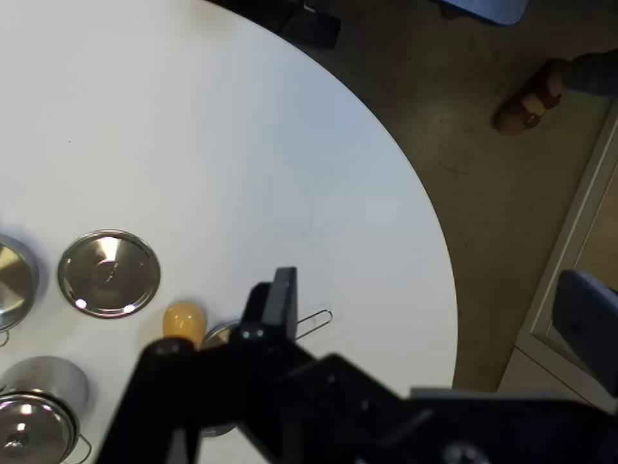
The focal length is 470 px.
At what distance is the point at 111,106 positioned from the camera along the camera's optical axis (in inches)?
18.74

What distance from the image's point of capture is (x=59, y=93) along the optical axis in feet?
1.526

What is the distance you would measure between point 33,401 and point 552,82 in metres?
1.396

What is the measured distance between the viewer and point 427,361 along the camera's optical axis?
624mm

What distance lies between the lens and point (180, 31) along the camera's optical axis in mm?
473

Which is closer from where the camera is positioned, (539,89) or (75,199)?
(75,199)

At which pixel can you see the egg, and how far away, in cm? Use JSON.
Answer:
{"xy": [185, 321], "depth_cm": 51.0}

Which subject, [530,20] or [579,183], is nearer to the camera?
[530,20]

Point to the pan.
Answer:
(221, 332)

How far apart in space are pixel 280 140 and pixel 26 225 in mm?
267

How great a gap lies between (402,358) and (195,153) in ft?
1.191

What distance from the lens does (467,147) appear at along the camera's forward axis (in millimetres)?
1435

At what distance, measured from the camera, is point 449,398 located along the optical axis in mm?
97

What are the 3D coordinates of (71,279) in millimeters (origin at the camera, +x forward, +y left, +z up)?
(504, 245, -49)

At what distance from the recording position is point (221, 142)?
50.3 centimetres

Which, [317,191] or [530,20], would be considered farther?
[530,20]

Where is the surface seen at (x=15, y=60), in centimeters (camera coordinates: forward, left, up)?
(45.3, 27.0, 15.7)

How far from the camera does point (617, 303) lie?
0.128m

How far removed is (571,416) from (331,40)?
112.1cm
